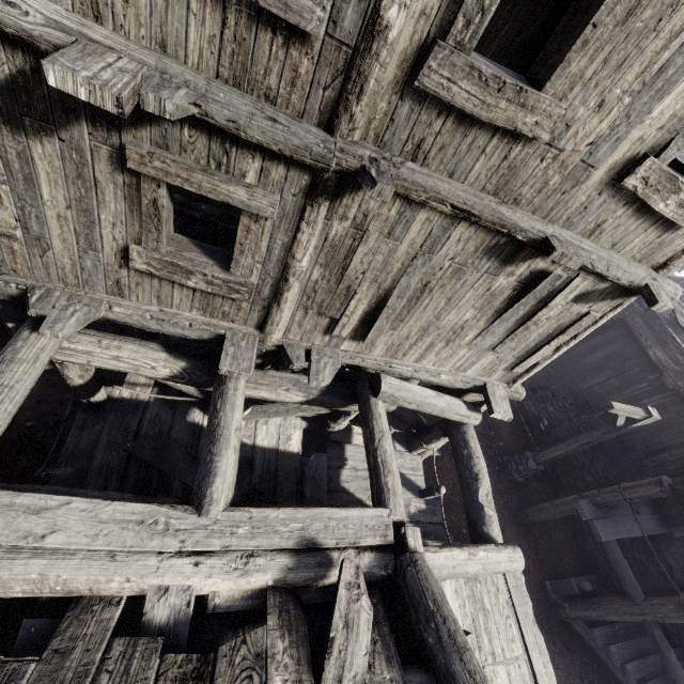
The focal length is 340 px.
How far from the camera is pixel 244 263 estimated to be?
3.97m

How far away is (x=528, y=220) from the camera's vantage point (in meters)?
3.68

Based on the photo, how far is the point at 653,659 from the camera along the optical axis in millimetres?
8094

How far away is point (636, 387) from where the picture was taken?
10.3 meters

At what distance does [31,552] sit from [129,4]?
4.18 m

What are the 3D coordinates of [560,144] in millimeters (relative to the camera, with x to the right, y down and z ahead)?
(2035, -1836, 3184)

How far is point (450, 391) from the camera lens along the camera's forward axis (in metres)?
6.68

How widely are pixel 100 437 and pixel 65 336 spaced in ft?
9.60

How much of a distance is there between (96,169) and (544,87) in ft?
13.0

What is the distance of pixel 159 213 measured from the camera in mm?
3465

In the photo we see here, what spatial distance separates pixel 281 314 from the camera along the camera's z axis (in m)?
4.56

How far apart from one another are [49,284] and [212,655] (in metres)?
4.22

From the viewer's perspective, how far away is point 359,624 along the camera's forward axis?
3.06m

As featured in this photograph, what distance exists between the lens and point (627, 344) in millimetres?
10641

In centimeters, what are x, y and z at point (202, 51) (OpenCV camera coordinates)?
(-106, -220, 259)

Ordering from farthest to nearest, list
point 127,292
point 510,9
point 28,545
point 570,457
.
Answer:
point 570,457
point 510,9
point 127,292
point 28,545

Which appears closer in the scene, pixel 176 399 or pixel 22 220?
pixel 22 220

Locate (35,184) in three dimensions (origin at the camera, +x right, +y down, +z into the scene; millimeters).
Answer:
(-2889, -1487, 3227)

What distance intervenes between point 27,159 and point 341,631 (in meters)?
5.00

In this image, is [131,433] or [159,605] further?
[131,433]

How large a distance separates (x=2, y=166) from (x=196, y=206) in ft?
9.97

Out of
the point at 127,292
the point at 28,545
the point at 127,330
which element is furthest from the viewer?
the point at 127,330

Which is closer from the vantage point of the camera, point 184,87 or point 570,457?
point 184,87
